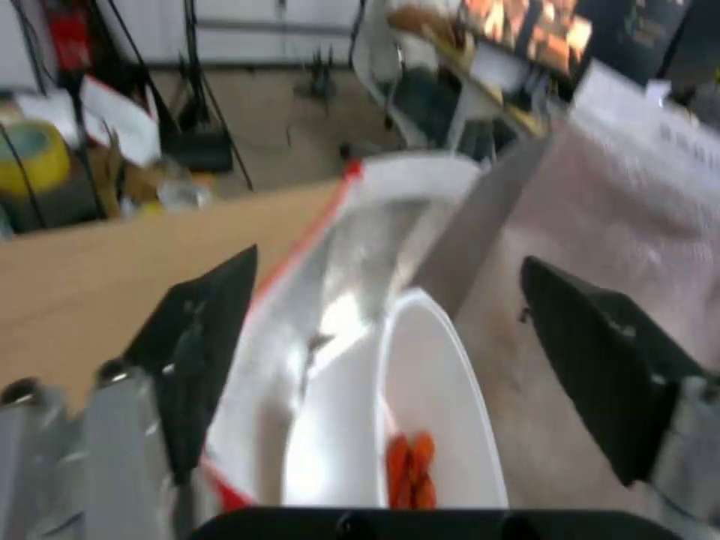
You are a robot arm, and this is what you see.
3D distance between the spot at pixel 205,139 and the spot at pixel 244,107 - 0.6 m
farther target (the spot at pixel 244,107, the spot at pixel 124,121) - The spot at pixel 244,107
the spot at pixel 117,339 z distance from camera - 0.4 m
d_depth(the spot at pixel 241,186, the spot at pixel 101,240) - 1.4 m
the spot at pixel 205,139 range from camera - 1.9 m
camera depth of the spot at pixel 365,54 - 1.8 m
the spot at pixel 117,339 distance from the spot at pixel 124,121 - 1.4 m
